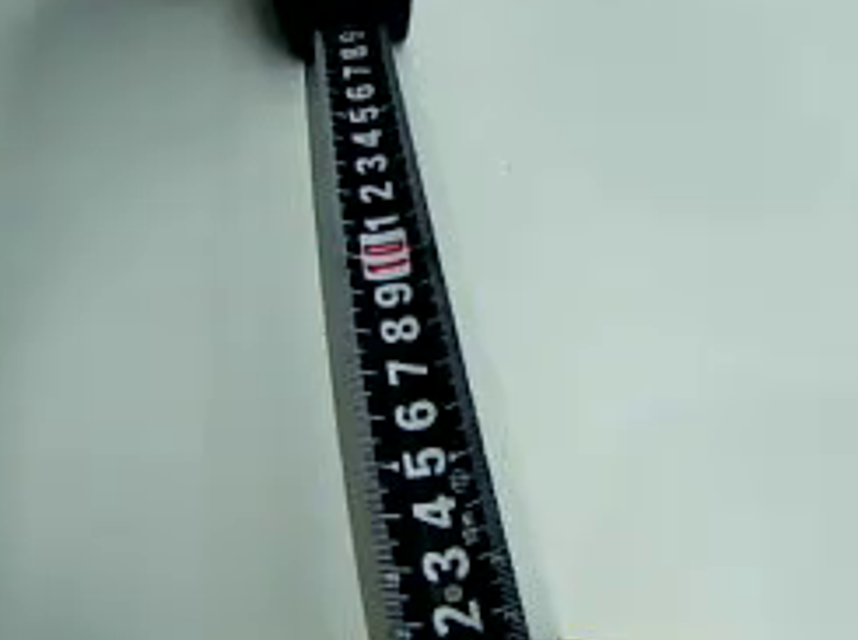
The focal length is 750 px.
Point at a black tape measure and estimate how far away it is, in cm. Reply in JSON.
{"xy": [421, 498], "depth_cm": 13.6}
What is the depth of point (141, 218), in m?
0.188
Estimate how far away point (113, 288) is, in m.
0.174
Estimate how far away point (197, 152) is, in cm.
20.1
